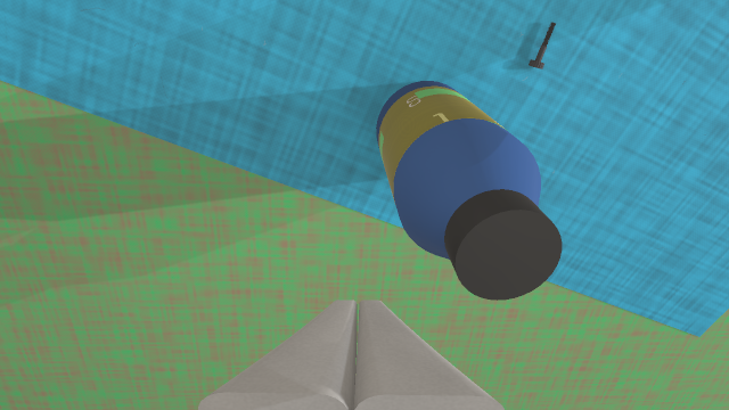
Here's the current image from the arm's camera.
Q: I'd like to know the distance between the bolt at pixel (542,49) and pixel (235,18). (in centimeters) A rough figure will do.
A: That's roughly 15 cm.
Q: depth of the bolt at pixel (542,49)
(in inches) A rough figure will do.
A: Depth: 8 in.
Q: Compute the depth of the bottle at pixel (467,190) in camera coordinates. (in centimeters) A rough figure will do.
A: The depth is 13 cm.
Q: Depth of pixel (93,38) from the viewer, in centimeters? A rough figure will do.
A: Close to 20 cm.
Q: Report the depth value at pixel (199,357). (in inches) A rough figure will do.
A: Roughly 11 in.
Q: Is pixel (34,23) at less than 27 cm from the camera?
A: Yes.
